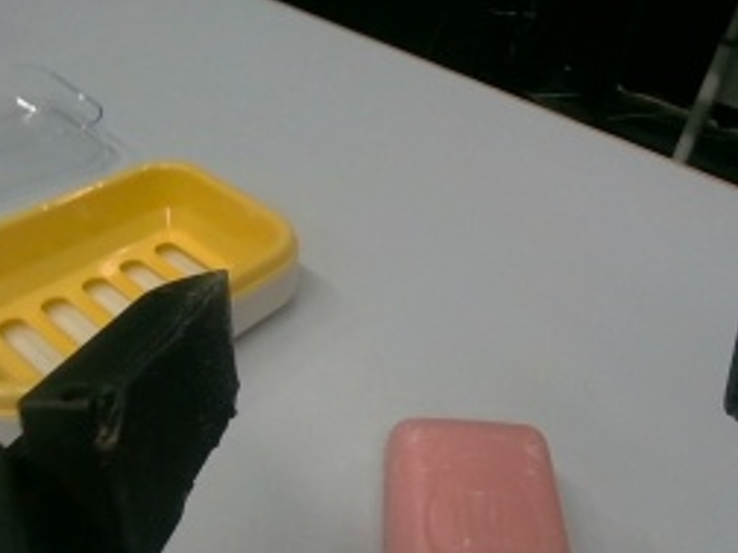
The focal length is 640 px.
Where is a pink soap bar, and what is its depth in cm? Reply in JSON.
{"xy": [478, 536], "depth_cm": 17.7}
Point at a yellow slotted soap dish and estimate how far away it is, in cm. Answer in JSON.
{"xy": [80, 288], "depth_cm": 25.7}
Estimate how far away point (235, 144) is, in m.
0.384
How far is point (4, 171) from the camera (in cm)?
33.1
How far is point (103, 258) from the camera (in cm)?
27.0
